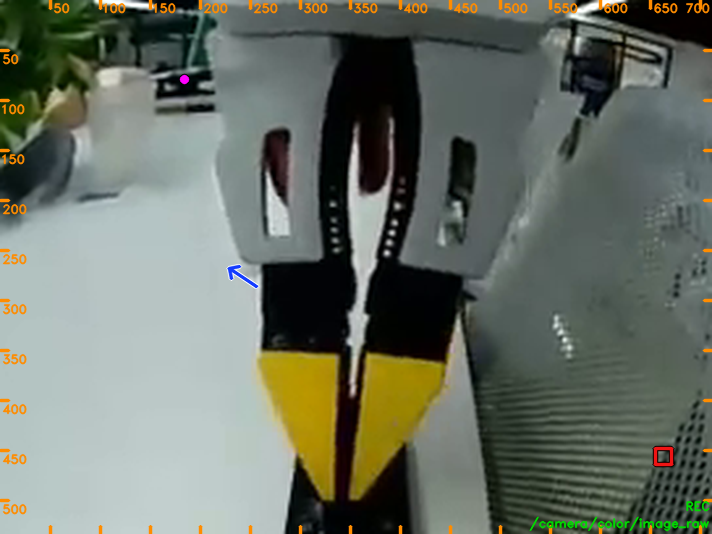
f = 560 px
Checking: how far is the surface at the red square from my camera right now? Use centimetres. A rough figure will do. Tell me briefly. 15 centimeters or so.
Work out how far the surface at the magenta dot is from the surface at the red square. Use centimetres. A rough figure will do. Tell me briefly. roughly 176 centimeters
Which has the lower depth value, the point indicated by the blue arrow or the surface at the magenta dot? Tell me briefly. Closer: the point indicated by the blue arrow
